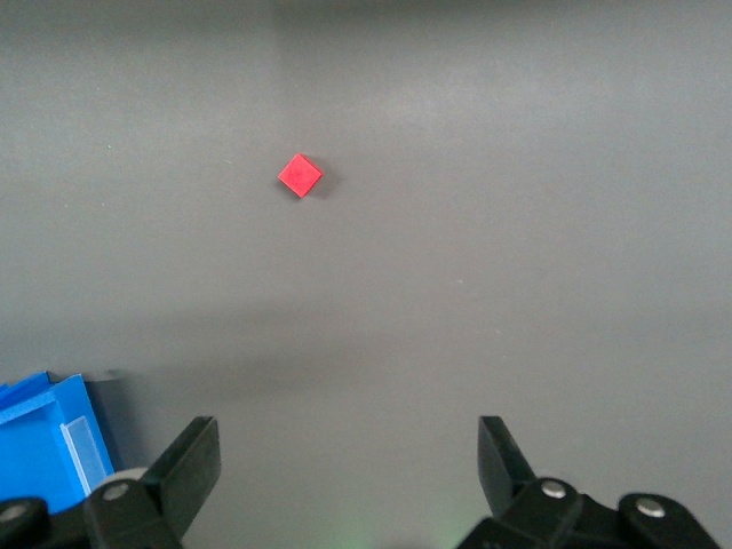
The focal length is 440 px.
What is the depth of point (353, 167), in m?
0.53
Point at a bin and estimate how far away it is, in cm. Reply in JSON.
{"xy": [47, 442], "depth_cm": 58.3}
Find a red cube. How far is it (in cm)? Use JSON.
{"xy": [301, 175], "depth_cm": 49.8}
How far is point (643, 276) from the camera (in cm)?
57.1
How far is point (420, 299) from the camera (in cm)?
57.2
